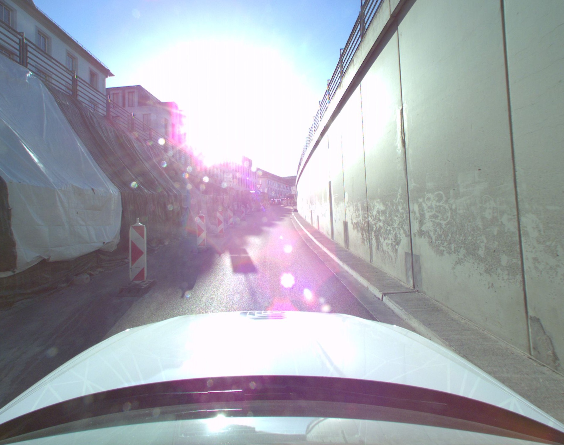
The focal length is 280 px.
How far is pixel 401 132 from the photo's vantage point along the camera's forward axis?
485cm

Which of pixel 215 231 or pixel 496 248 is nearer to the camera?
pixel 496 248

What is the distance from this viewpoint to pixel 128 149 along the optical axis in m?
10.3

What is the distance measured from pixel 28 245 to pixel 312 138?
12.0 m

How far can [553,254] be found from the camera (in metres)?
2.52

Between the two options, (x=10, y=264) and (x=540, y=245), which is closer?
(x=540, y=245)

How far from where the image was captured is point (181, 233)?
11964 millimetres

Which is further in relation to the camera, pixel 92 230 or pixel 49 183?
pixel 92 230

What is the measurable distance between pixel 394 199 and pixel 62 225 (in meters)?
6.14

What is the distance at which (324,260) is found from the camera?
25.5ft

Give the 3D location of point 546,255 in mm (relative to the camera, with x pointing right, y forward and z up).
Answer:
(2178, 2589, -257)

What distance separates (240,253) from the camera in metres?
8.73

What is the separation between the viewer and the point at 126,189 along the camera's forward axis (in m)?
7.84

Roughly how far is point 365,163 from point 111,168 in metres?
7.16

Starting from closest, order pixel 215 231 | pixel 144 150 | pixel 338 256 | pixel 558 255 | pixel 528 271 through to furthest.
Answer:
1. pixel 558 255
2. pixel 528 271
3. pixel 338 256
4. pixel 144 150
5. pixel 215 231

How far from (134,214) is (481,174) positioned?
8.20 meters

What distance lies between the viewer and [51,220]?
15.7ft

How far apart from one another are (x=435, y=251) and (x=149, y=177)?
9778 mm

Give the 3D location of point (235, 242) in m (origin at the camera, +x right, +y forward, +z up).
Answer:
(-1.84, 11.02, -0.76)

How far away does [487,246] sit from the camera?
3.22 m

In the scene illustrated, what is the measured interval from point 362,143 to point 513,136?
4165 millimetres

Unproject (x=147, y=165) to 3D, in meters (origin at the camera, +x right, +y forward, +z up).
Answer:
(-5.88, 11.80, 2.47)

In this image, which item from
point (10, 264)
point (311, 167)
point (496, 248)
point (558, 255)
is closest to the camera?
point (558, 255)
